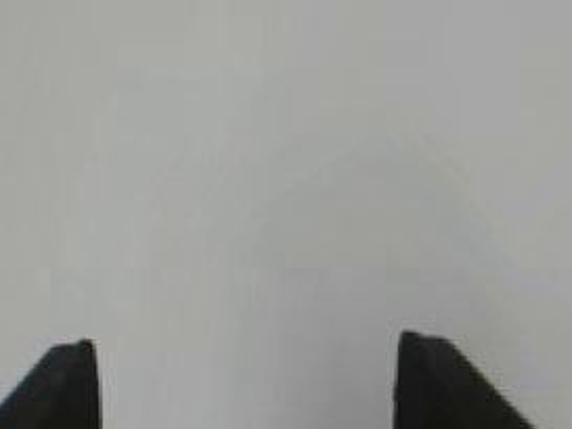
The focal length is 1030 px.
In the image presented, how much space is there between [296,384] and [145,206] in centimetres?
10.1

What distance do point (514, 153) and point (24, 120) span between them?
211 mm

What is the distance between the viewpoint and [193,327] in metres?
0.387

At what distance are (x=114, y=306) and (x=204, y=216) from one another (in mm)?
53

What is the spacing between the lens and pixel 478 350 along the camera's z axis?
1.243ft

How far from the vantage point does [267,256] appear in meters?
0.404

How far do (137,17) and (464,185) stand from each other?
0.175 meters

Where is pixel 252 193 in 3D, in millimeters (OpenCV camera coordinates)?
(-14, -9, 422)

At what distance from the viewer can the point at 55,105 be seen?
45.3 cm

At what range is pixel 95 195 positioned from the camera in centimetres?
42.4

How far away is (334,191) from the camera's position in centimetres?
42.1

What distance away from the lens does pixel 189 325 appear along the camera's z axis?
388mm

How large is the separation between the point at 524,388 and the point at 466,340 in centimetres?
2.7

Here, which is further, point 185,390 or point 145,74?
point 145,74

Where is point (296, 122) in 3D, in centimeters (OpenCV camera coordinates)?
(0.4, -4.0, 44.2)

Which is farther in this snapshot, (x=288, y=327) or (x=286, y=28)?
(x=286, y=28)

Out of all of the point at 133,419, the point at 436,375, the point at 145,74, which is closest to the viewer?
the point at 436,375

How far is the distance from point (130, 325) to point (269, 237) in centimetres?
6.5

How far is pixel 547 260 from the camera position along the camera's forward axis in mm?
399

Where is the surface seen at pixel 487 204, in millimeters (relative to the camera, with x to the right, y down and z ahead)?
(81, -4, 415)

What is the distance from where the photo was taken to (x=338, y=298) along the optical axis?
1.290ft

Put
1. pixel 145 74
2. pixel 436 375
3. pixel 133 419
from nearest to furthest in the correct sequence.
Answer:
1. pixel 436 375
2. pixel 133 419
3. pixel 145 74

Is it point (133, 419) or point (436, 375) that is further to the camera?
point (133, 419)
